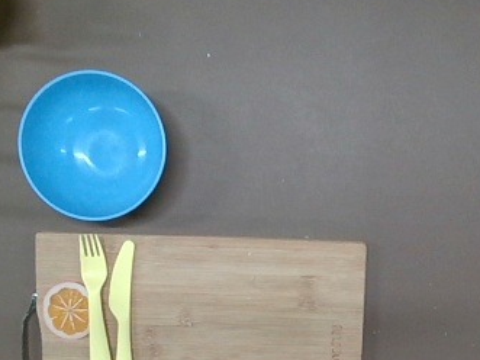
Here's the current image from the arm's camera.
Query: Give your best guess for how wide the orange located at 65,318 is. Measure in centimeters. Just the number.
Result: 4.6
